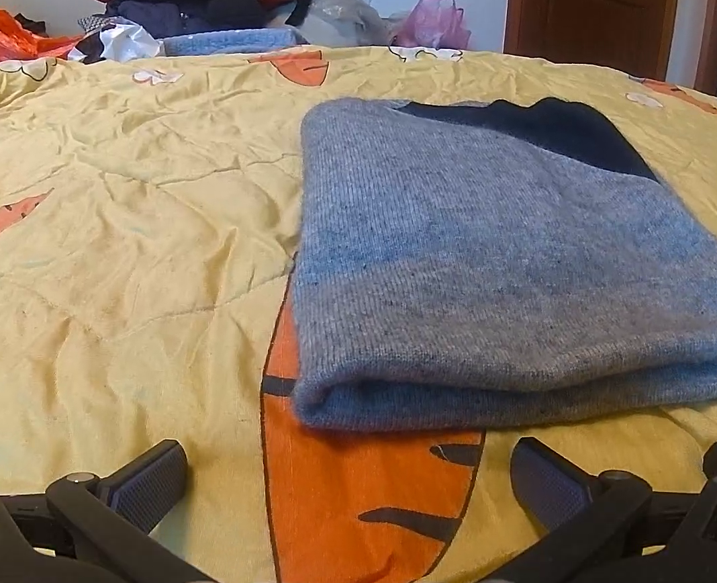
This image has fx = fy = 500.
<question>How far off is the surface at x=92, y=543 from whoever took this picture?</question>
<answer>2.6 inches</answer>
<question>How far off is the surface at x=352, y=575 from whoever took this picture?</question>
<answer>4.5 inches</answer>
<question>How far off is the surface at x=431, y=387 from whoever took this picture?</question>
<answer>5.8 inches</answer>
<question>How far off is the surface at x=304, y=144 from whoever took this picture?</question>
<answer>10.0 inches</answer>
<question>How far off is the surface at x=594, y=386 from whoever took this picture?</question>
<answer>6.0 inches</answer>
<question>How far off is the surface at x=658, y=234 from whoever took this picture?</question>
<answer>8.1 inches</answer>
